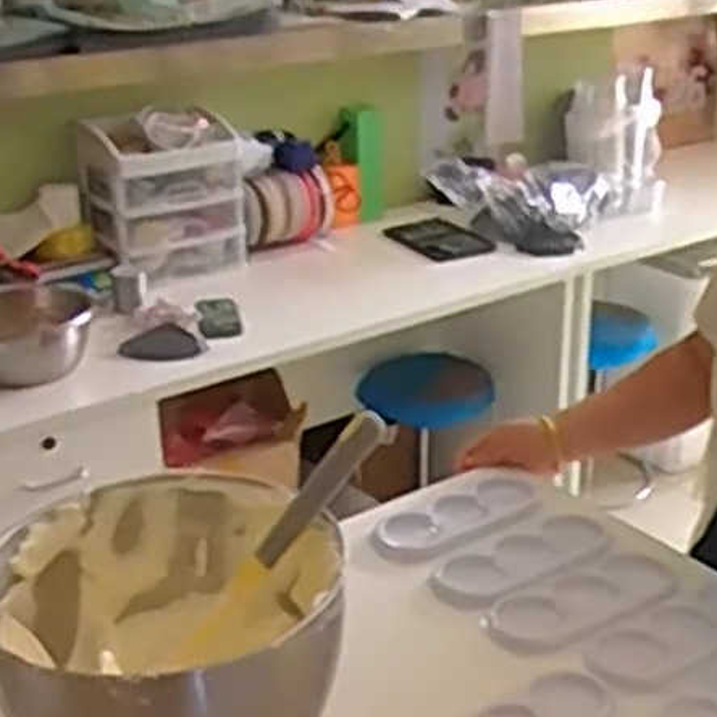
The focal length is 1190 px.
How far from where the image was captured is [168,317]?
2.346 m

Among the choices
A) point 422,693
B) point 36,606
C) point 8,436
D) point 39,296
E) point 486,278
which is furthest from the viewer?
point 486,278

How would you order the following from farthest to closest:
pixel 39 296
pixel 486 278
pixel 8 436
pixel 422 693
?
1. pixel 486 278
2. pixel 39 296
3. pixel 8 436
4. pixel 422 693

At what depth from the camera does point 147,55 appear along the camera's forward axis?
277.7 cm

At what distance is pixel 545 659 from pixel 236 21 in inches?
83.82

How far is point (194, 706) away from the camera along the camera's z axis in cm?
73.6

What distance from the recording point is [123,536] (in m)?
0.942

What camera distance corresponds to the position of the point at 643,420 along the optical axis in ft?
4.679

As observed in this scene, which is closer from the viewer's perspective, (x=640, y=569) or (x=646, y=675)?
(x=646, y=675)

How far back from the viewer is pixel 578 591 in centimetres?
114.9

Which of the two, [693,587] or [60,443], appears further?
[60,443]

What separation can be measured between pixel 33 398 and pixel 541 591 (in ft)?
3.885

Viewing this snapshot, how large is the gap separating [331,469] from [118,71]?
2.130 m

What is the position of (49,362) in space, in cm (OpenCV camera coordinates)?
(-54.7, 0.8, 215.1)

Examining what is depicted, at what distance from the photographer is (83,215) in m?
2.654

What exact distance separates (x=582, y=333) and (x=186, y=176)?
101.7 centimetres

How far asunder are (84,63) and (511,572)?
1.937 meters

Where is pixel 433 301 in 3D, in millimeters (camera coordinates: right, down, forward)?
(164, -124, 2598)

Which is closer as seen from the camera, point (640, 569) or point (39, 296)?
point (640, 569)

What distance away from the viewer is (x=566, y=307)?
2850mm

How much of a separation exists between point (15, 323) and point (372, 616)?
1.305 m

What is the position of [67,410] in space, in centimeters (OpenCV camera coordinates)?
(-49.6, 9.0, 206.5)

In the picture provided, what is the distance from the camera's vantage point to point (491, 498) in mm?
1347
